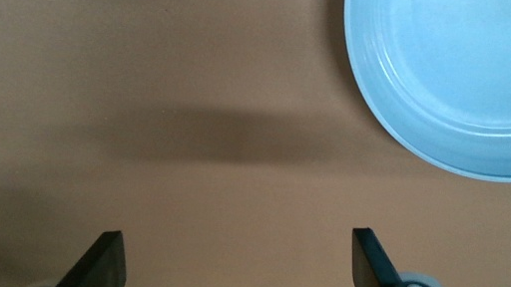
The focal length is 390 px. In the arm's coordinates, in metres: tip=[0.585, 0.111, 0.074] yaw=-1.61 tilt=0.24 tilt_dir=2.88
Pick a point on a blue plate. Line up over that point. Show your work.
Blue plate: pixel (471, 14)
Spot straight below the gripper: (252, 148)
Gap right in the picture: about 0.117 m
Gap up in the picture: about 0.081 m
Picture right, in the arm's axes = (cos(yaw), sin(yaw)) = (cos(-1.61), sin(-1.61)) = (-0.039, -0.999)
Picture up, in the arm's axes = (-sin(yaw), cos(yaw)) = (0.999, -0.039)
Move = gap right * picture right + gap up * picture up = 0.117 * (-0.039, -0.999) + 0.081 * (0.999, -0.039) = (0.076, -0.120) m
New position = tip + move = (0.585, 0.111) + (0.076, -0.120) = (0.661, -0.009) m
Distance to move = sqrt(0.076^2 + (-0.120)^2) = 0.142 m
Lined up before moving (within 0.02 m)? 0.142 >= 0.02, so no
